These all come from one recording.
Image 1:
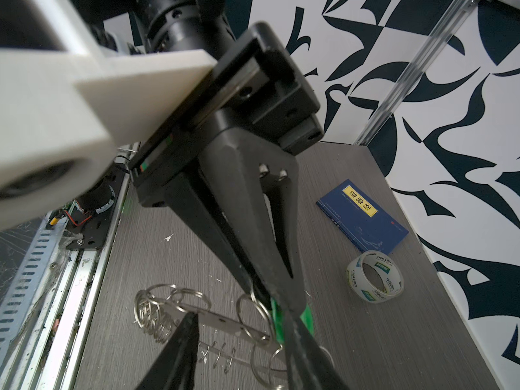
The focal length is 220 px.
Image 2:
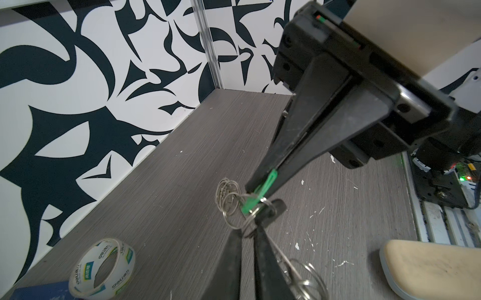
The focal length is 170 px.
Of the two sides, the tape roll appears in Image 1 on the right.
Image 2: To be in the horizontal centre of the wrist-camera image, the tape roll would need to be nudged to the right.
